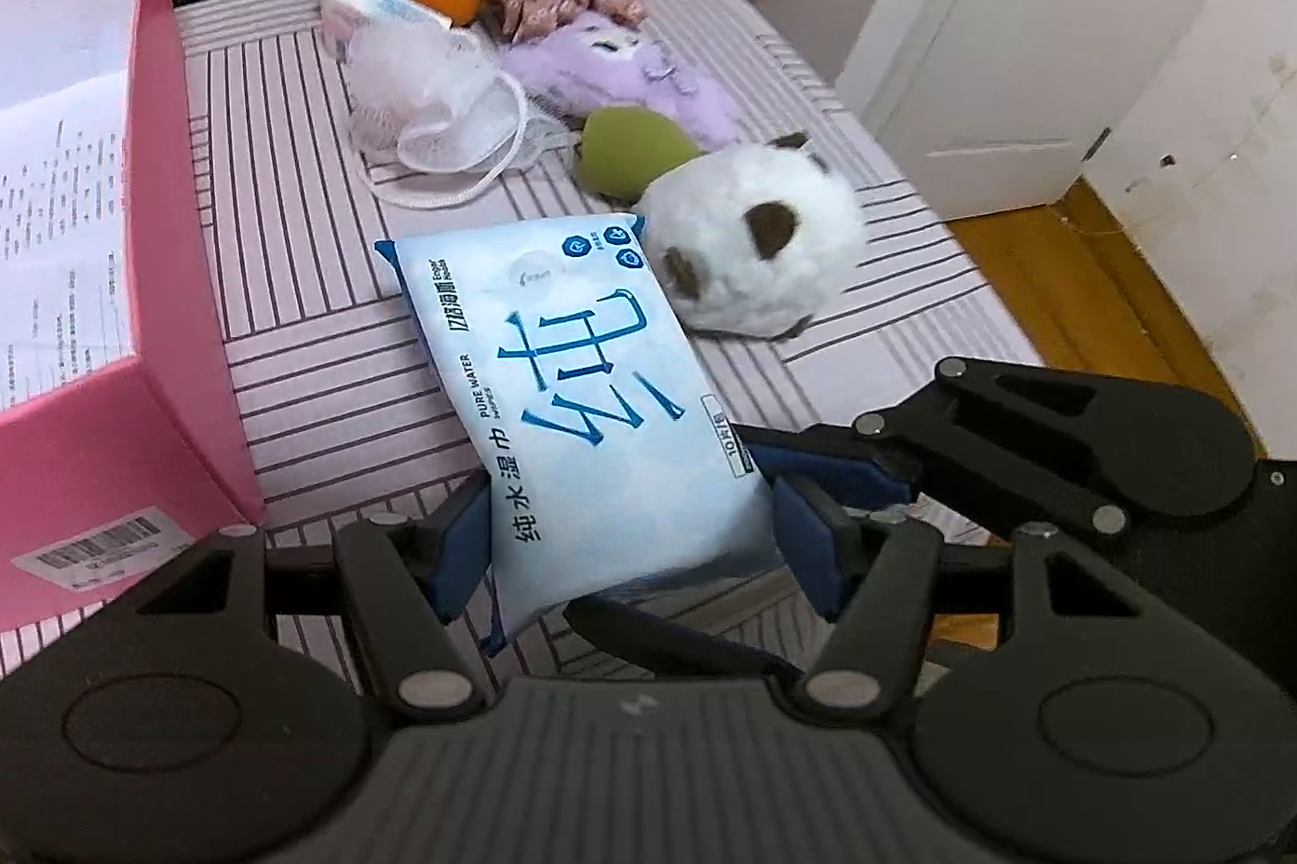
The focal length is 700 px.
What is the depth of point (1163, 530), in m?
0.102
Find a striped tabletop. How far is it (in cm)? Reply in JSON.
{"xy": [301, 273], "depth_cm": 23.9}
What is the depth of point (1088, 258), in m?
1.413
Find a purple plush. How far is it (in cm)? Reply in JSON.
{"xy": [627, 68], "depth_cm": 29.0}
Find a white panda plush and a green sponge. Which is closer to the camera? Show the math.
White panda plush: pixel (756, 236), depth ≈ 21.5 cm
Green sponge: pixel (627, 157), depth ≈ 27.1 cm
Comparison: 21.5 < 27.1
Closer to the camera: white panda plush
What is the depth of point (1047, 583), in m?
0.077
